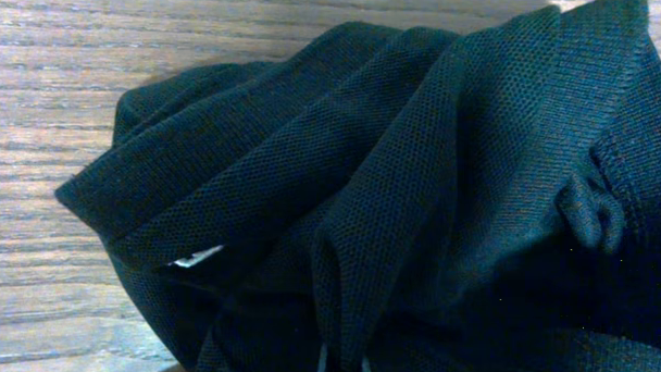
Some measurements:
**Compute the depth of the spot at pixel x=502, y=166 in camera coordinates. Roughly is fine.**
The spot at pixel x=502, y=166 sits 82 mm from the camera.

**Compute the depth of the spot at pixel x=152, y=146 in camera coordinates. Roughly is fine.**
The spot at pixel x=152, y=146 sits 79 mm from the camera.

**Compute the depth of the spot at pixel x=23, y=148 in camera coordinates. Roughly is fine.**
The spot at pixel x=23, y=148 sits 107 mm from the camera.

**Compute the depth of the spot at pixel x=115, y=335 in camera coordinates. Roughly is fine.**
The spot at pixel x=115, y=335 sits 110 mm from the camera.

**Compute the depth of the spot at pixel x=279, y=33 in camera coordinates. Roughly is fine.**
The spot at pixel x=279, y=33 sits 116 mm from the camera.

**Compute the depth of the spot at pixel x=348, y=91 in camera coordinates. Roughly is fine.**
The spot at pixel x=348, y=91 sits 88 mm from the camera.

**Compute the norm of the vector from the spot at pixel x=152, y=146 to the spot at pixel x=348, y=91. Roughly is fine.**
The distance separating the spot at pixel x=152, y=146 and the spot at pixel x=348, y=91 is roughly 47 mm.

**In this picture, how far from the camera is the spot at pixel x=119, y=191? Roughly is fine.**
Seen from the camera, the spot at pixel x=119, y=191 lies at a depth of 77 mm.

